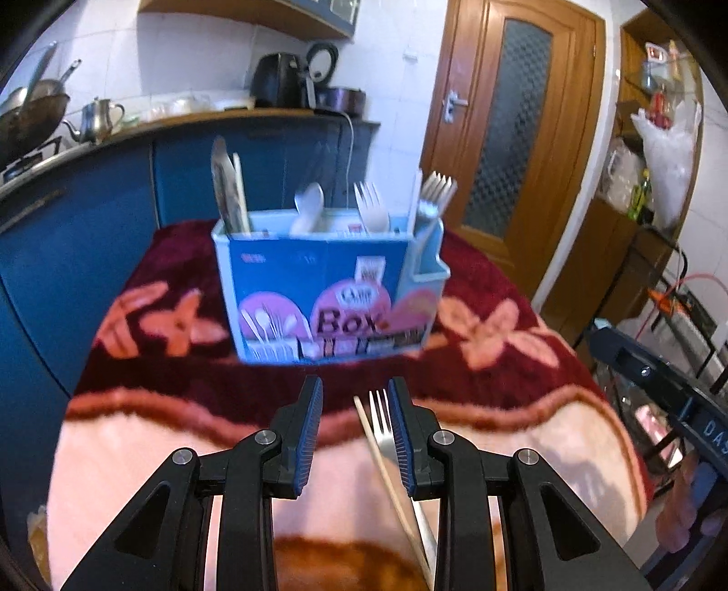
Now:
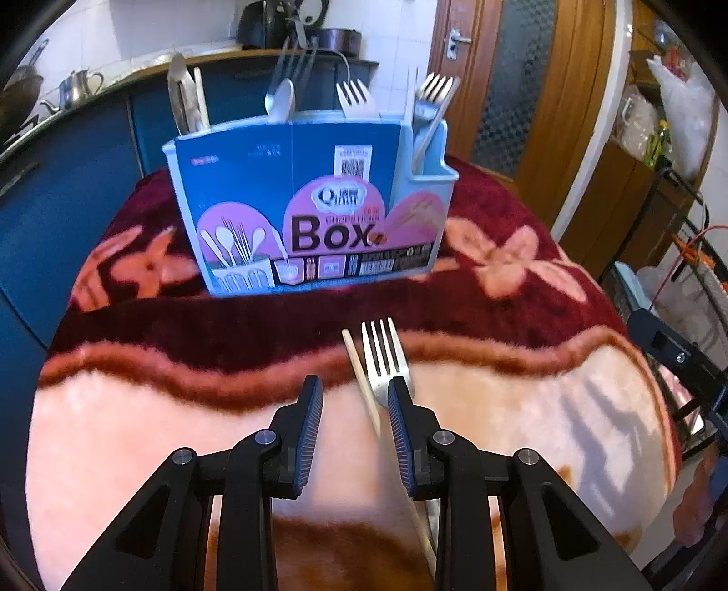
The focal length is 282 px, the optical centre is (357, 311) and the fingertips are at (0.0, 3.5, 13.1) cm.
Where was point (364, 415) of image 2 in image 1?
[371, 462]
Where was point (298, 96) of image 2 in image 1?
[324, 198]
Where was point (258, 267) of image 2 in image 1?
[287, 344]
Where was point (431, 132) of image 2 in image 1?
[430, 231]
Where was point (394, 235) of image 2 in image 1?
[396, 322]
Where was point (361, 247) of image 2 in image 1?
[370, 332]
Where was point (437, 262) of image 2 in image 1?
[429, 339]
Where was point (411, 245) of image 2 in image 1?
[409, 329]
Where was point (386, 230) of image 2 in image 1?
[390, 319]
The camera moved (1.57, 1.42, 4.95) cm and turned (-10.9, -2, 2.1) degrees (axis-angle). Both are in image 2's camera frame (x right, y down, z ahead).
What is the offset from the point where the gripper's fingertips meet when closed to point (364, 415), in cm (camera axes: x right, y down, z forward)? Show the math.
Match in image 1: (371, 462)
Lens distortion: too large to triangulate
Depth by eye ~ 14.1 cm
Right of the camera ~ 0.4 cm
Down from the camera ~ 5.5 cm
Offset = (right, down, depth) - fingertips = (0.4, 5.5, 14.1) - (0.0, 3.5, 13.1) = (0.4, 2.0, 1.0) cm
Between the fingers? no
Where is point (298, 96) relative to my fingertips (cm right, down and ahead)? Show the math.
Match in image 1: (324, 198)
Lens distortion: too large to triangulate
Depth by eye ~ 14.4 cm
Right of the camera ~ -3.9 cm
Down from the camera ~ -14.3 cm
Offset = (right, down, depth) - fingertips = (-3.9, -14.3, 14.4) - (0.0, 3.5, 13.1) = (-3.9, -17.8, 1.3) cm
Between the fingers? no
